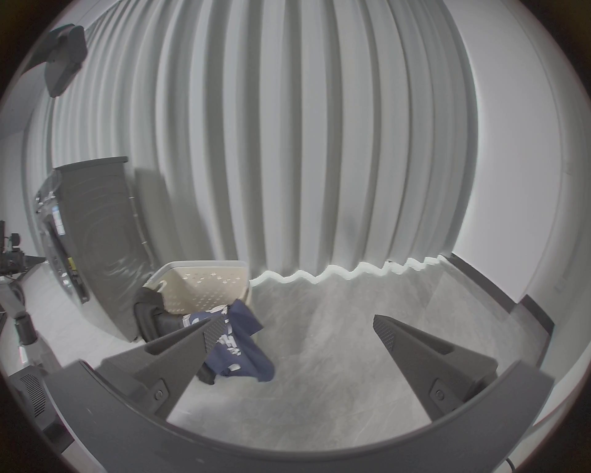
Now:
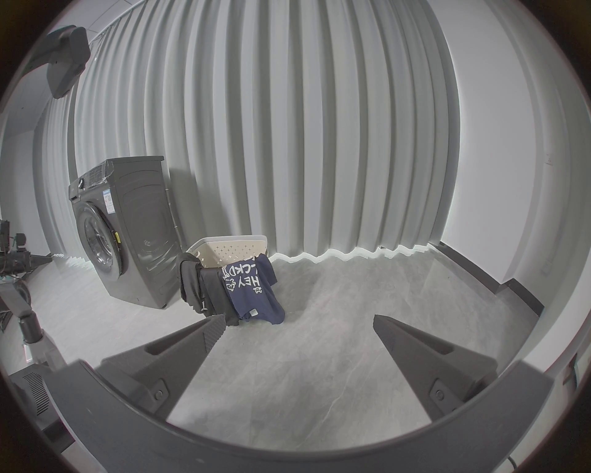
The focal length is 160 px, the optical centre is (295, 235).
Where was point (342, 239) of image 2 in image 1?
[346, 254]
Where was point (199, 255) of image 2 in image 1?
[163, 287]
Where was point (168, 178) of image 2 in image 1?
[133, 183]
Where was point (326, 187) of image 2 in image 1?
[328, 193]
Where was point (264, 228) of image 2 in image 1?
[250, 242]
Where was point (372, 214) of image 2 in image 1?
[382, 225]
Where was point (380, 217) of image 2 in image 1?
[392, 229]
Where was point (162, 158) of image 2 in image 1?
[125, 159]
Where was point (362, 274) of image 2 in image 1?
[370, 298]
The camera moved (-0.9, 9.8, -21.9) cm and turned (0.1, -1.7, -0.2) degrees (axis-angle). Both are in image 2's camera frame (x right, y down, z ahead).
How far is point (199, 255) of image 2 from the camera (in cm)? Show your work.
In image 1: (163, 287)
Lens distortion: too large to triangulate
Estimated depth ~ 73.5 cm
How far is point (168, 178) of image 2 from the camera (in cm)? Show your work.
In image 1: (133, 183)
Lens distortion: too large to triangulate
Estimated depth ~ 89.9 cm
